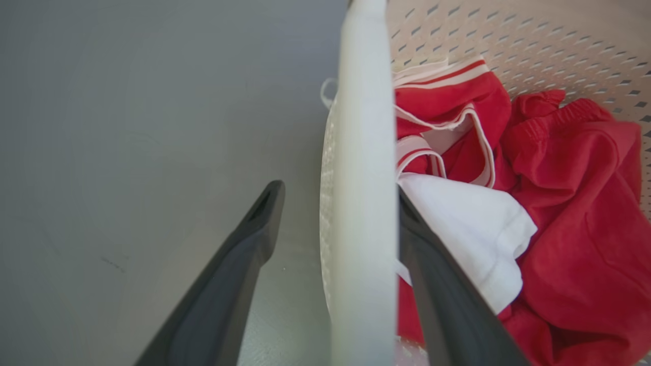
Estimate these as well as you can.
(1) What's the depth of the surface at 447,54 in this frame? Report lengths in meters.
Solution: Around 0.141 m.
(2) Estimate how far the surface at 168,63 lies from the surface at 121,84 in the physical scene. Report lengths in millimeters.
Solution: roughly 37 mm
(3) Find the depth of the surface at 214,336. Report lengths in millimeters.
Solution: About 56 mm from the camera.
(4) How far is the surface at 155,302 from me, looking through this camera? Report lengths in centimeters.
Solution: Looks like 17.8 cm.
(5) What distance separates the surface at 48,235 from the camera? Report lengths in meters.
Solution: Around 0.165 m.
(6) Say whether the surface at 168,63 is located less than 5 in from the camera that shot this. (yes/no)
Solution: no
